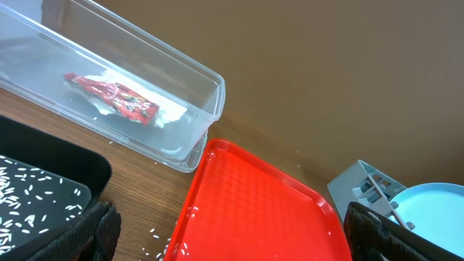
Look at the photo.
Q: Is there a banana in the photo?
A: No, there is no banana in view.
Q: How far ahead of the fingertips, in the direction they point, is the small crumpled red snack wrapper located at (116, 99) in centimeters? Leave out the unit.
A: 23.8
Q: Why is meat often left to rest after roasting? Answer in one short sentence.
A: Resting helps the meat keep more of its juices when it is cut.
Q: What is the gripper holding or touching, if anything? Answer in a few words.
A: Nothing that can be seen.
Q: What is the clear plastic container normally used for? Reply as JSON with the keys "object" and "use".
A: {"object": "clear plastic container", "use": "storing or holding things"}
